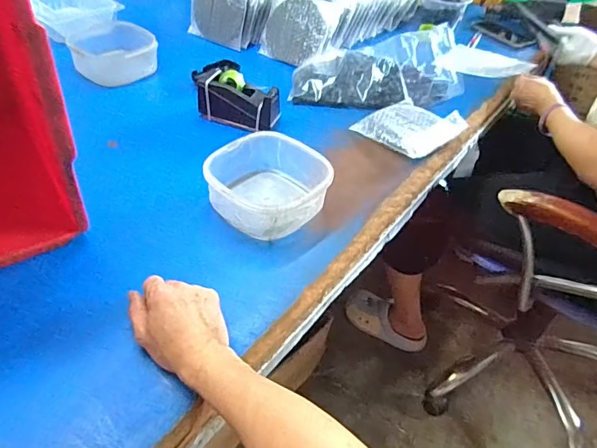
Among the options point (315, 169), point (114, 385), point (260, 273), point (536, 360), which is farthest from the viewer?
point (536, 360)

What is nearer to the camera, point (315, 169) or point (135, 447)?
point (135, 447)

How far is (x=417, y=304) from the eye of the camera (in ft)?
4.293

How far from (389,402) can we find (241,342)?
2.841 ft

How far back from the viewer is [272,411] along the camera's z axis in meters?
0.357

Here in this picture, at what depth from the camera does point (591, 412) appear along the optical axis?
1.295m

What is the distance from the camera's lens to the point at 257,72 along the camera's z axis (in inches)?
38.93

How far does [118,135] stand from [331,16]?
0.553 m

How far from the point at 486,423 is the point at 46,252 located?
1.134m

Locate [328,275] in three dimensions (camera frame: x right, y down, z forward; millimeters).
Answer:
(39, 69, 607)

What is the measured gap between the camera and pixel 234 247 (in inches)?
25.35

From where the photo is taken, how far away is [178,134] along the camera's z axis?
0.808m

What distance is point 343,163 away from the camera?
0.796 metres

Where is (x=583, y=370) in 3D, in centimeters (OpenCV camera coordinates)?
(81.3, 41.6, 133.5)

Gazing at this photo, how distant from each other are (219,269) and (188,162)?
226mm

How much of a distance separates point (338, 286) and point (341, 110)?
424 mm

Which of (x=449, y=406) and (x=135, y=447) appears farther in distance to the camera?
(x=449, y=406)

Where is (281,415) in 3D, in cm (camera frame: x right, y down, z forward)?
(-1.3, 14.6, 35.0)

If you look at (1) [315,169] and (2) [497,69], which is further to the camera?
(2) [497,69]

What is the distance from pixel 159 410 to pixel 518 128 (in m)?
1.211

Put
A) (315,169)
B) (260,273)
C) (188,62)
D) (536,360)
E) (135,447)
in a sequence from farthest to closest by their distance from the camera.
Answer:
1. (536,360)
2. (188,62)
3. (315,169)
4. (260,273)
5. (135,447)

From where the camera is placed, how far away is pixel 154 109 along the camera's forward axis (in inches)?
33.65

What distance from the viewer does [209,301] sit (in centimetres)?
50.8
